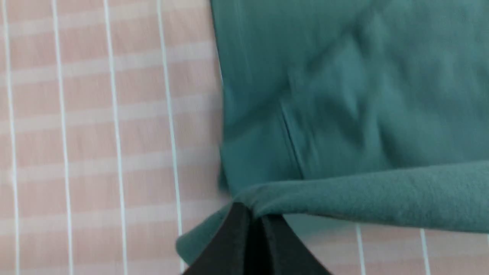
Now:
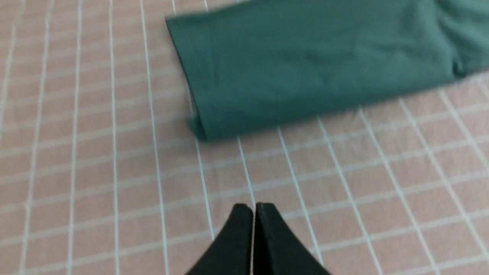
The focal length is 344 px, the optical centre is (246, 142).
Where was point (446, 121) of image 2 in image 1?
out of view
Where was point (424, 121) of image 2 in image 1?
out of view
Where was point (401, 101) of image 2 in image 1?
out of view
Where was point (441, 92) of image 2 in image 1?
out of view
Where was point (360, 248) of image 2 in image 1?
out of view
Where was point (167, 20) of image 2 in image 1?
out of view
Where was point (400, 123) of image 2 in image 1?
out of view
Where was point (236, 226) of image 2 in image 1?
on the gripper
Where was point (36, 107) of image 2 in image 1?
[27, 43]
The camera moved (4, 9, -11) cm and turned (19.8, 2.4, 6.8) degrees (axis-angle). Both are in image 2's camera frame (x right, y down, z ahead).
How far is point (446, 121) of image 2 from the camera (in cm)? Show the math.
Match in image 1: out of view, so can't triangulate
Estimated depth ≈ 37.4 cm
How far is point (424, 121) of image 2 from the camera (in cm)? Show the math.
Match in image 1: out of view, so can't triangulate
Estimated depth ≈ 37.7 cm
